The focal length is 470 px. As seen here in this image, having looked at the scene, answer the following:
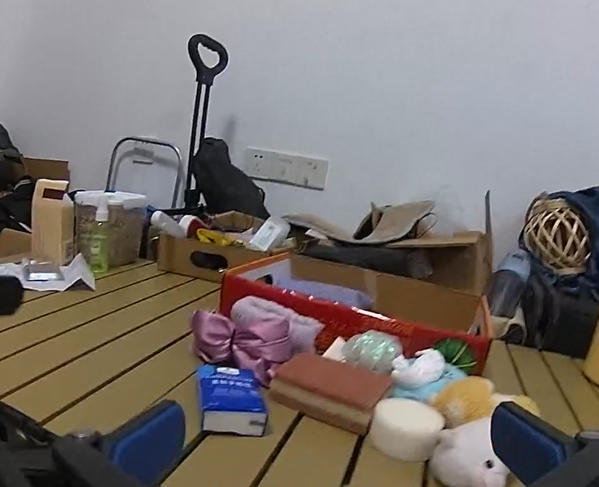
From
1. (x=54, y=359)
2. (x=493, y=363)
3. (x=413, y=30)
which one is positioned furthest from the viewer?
(x=413, y=30)

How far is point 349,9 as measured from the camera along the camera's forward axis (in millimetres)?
1275

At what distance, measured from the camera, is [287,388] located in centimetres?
41.5

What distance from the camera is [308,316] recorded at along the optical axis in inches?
21.00

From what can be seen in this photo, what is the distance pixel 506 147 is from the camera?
1.190 metres

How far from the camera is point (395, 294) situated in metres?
0.723

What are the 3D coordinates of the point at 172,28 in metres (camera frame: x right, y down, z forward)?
(-0.436, -0.731, 1.437)

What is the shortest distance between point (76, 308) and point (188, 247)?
0.264m

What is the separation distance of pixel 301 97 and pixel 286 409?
1102 mm

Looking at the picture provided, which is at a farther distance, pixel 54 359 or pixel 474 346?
pixel 474 346

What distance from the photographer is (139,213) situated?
0.837 metres

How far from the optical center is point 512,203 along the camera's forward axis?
47.22 inches

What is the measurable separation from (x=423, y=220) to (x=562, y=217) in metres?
0.356

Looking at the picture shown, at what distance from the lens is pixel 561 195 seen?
1063 millimetres

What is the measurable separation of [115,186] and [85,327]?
3.792ft

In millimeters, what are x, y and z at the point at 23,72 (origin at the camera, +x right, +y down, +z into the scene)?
(-1159, -738, 1632)

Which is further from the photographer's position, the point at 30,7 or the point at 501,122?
the point at 30,7

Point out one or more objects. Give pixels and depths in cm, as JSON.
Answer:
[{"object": "red cardboard box", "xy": [351, 322], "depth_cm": 51.7}, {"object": "brown sponge block", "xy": [332, 388], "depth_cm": 40.3}, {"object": "cream sponge cylinder", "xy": [406, 427], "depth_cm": 35.0}, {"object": "blue packet", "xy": [231, 398], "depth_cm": 35.9}]
